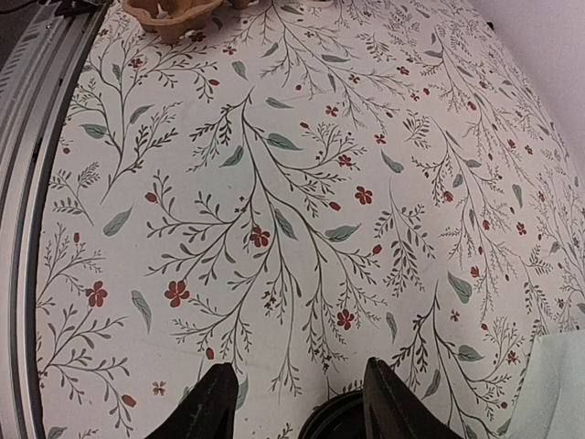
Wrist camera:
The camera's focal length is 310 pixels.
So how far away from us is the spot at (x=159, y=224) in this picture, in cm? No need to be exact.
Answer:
22 cm.
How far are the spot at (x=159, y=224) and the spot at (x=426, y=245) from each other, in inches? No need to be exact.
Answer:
9 in.
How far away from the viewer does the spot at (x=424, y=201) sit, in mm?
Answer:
272 mm.
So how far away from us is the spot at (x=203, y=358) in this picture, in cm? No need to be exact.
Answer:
19 cm.
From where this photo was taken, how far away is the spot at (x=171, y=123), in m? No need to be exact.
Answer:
0.26 m.
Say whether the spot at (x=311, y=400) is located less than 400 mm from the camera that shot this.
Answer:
Yes.
